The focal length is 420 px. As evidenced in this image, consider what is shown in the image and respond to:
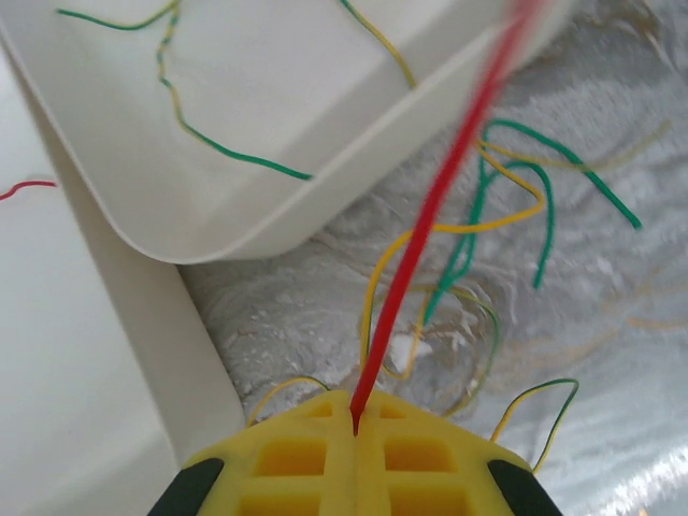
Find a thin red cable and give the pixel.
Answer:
(435, 210)

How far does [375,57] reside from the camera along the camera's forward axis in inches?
9.25

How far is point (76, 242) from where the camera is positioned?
285 millimetres

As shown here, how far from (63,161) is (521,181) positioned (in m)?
0.22

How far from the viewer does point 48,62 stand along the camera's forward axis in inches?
8.83

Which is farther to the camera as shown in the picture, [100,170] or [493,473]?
[100,170]

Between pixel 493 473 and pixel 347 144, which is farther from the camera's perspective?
pixel 347 144

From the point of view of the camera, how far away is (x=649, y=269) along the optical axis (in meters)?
0.20

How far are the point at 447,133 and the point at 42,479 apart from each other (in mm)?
340

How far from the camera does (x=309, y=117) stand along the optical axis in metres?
0.24

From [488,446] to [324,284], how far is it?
175mm

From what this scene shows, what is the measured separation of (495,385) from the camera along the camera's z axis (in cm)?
21.0

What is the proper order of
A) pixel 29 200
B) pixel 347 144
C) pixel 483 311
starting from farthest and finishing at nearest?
pixel 29 200
pixel 347 144
pixel 483 311

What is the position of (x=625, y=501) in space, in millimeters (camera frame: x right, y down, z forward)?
(126, 111, 191)

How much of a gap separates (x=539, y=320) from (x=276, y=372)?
0.472 ft

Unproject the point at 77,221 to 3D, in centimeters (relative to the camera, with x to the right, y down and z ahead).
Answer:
(-12.1, -1.6, 18.6)

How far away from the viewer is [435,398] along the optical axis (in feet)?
0.71

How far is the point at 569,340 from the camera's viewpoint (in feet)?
0.66
